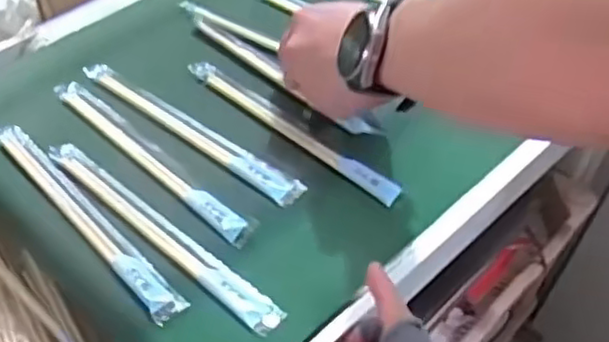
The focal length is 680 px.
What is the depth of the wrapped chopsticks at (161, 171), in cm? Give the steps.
Edge pixels: (56, 86), (248, 238)
Actual span ≈ 19.1 cm
Span in pixels = √((248 − 56)² + (238 − 86)²) = 245 px
Distance = focal length × actual span / span in pixels = 680 × 19.1 / 245 = 53.0 cm
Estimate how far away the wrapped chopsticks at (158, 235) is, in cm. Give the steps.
Edge pixels: (62, 145), (276, 327)
Actual span ≈ 20.0 cm
Span in pixels = √((276 − 62)² + (327 − 145)²) = 281 px
Distance = focal length × actual span / span in pixels = 680 × 20.0 / 281 = 48.4 cm
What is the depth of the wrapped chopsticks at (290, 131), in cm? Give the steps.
Edge pixels: (194, 63), (397, 198)
Actual span ≈ 19.8 cm
Span in pixels = √((397 − 194)² + (198 − 63)²) = 244 px
Distance = focal length × actual span / span in pixels = 680 × 19.8 / 244 = 55.2 cm
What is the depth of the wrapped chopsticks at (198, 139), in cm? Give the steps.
Edge pixels: (82, 70), (298, 198)
Actual span ≈ 20.3 cm
Span in pixels = √((298 − 82)² + (198 − 70)²) = 251 px
Distance = focal length × actual span / span in pixels = 680 × 20.3 / 251 = 55.0 cm
